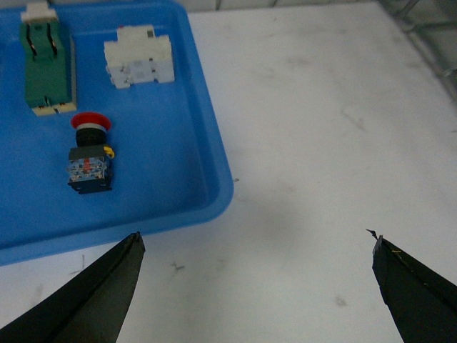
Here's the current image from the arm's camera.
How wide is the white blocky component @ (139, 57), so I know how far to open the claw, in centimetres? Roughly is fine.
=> Approximately 7 centimetres.
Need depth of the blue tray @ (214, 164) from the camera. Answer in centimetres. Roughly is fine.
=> Approximately 28 centimetres.
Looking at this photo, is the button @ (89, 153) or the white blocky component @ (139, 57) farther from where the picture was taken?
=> The white blocky component.
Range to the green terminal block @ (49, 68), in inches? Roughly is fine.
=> Approximately 12 inches.
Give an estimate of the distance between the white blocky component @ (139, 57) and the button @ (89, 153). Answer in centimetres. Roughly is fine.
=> Approximately 13 centimetres.
